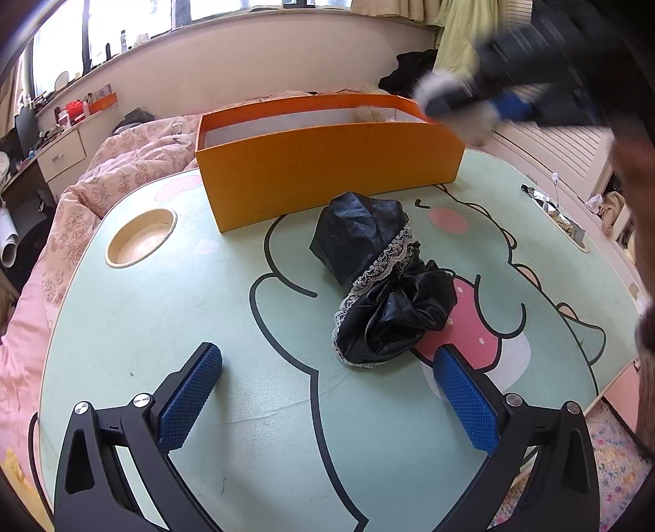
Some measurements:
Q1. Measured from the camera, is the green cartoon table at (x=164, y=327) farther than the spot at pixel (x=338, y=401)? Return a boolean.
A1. True

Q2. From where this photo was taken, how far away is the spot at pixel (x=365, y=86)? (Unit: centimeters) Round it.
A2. 107 centimeters.

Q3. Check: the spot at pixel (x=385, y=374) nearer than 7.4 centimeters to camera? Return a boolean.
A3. False

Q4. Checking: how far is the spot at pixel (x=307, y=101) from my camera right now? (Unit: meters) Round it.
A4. 0.23 meters.

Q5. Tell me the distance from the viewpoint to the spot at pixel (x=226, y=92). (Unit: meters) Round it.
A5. 0.94 meters.

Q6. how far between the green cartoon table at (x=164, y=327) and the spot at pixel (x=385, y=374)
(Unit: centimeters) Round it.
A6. 12 centimeters.

